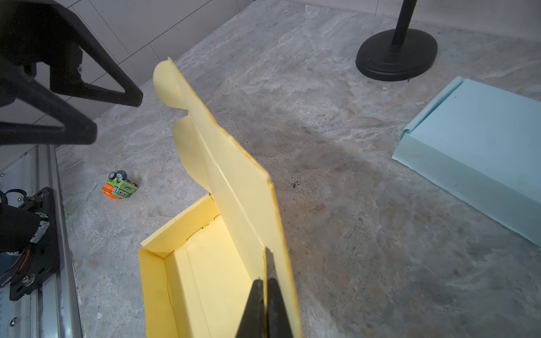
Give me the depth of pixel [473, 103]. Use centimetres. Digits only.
20.9
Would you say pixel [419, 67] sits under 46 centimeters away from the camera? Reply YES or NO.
YES
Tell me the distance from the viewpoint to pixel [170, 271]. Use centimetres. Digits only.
24.9
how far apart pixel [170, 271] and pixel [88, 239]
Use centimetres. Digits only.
18.4
